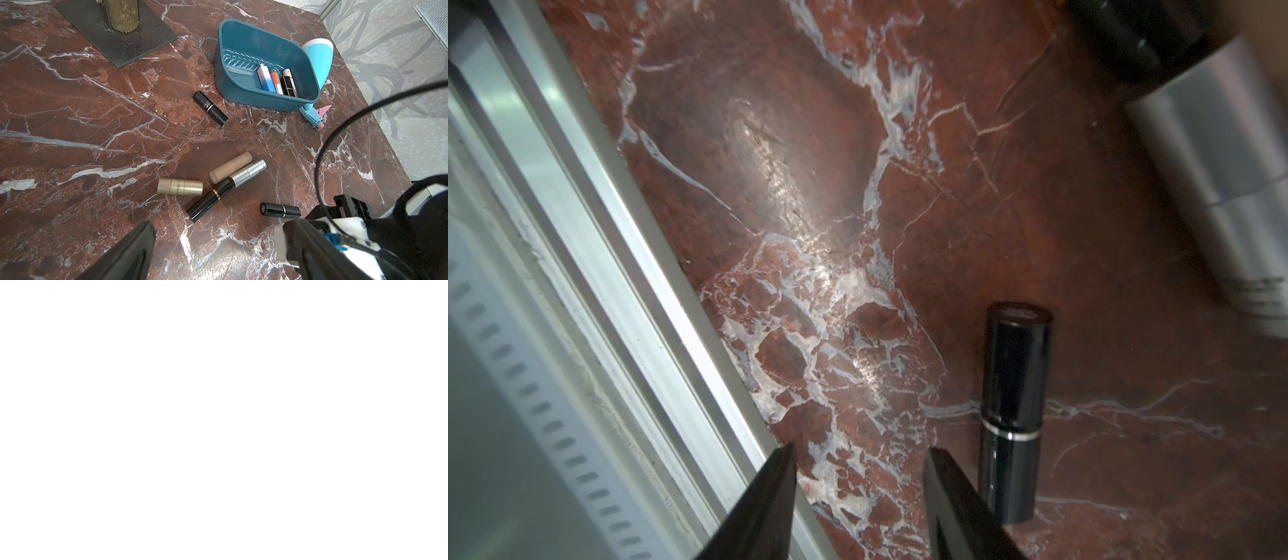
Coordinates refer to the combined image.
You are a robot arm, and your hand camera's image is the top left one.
* **the short black lipstick seen at (280, 210) side relative to gripper (left/right):** right
* **closer to fingertips, the gold tube seen at (179, 186) vs the storage box seen at (242, 99):** the gold tube
* **forward distance from the gripper tips along the gripper's axis to the tan tube seen at (230, 167):** 15.5 cm
* **forward reach from the jaw tips to the short black lipstick seen at (280, 210):** 12.8 cm
* **the lettered black lipstick seen at (210, 108) sideways distance from gripper:** left: 2.3 cm
* **side shift to align with the silver-and-black tube seen at (226, 190):** right: 0.6 cm
